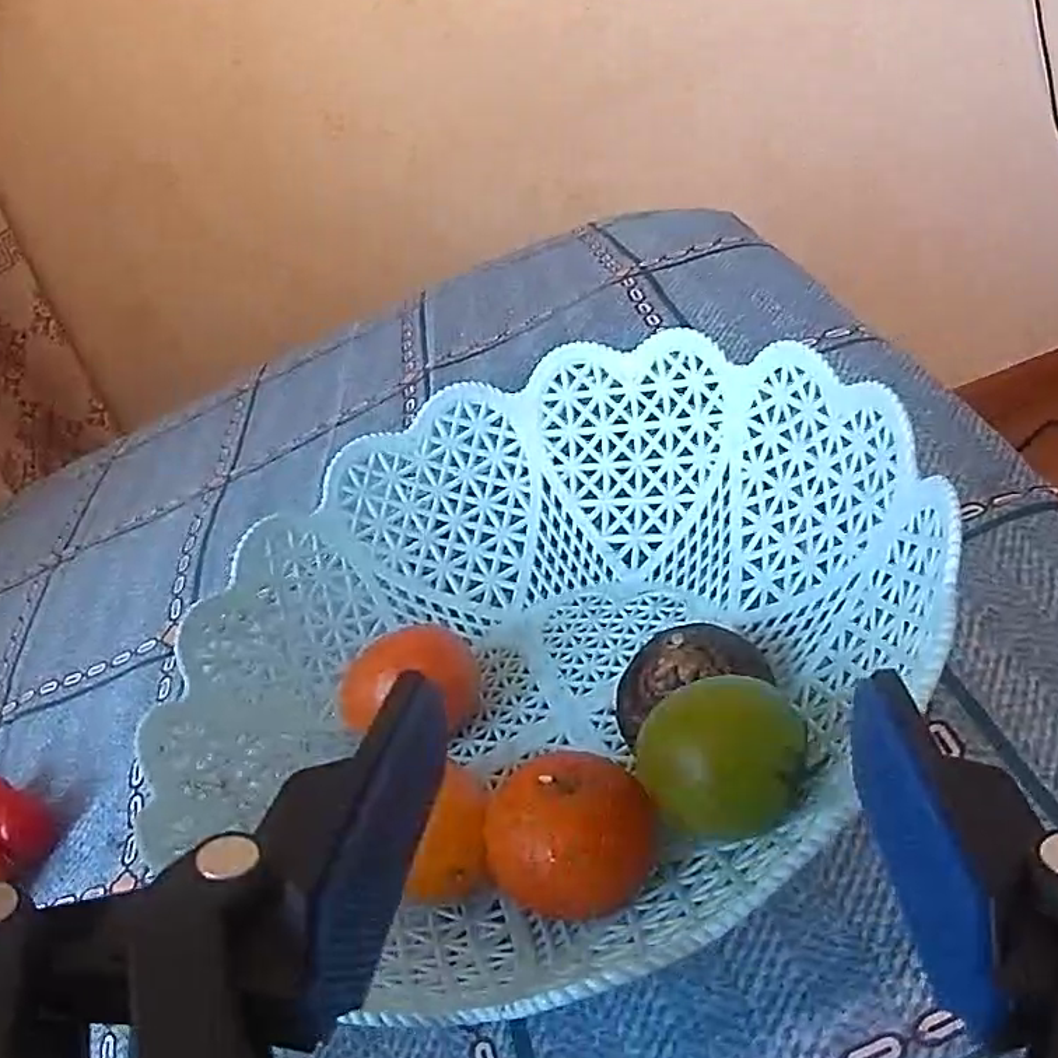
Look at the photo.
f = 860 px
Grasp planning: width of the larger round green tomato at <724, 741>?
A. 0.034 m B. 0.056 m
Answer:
A
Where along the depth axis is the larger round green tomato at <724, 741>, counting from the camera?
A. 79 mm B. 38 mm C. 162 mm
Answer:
C
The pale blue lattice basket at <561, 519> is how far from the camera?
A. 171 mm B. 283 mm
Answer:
B
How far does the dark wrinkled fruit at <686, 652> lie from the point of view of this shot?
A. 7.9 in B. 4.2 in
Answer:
A
